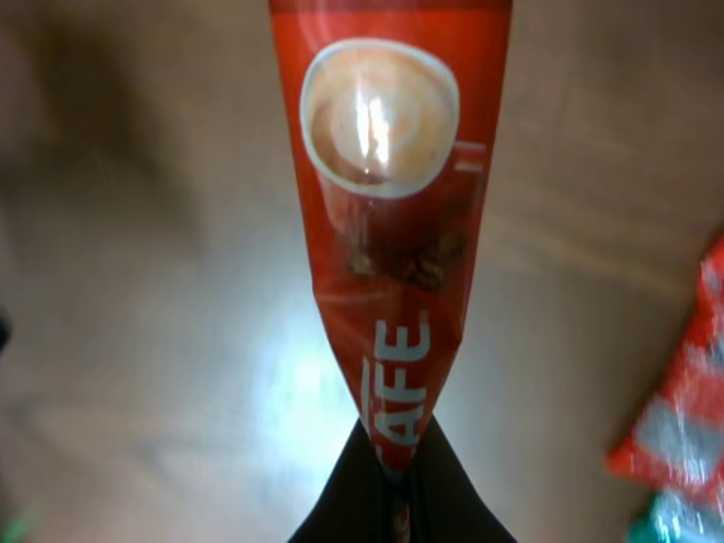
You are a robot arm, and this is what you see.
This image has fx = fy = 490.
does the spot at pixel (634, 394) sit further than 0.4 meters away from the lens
No.
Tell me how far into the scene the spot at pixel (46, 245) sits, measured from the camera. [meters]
0.369 meters.
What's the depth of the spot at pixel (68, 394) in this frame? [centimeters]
39.5 centimeters.
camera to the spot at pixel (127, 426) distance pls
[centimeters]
39.2 centimeters.
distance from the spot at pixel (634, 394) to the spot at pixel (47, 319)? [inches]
16.8 inches.
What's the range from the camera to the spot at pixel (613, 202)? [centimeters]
29.0 centimeters.
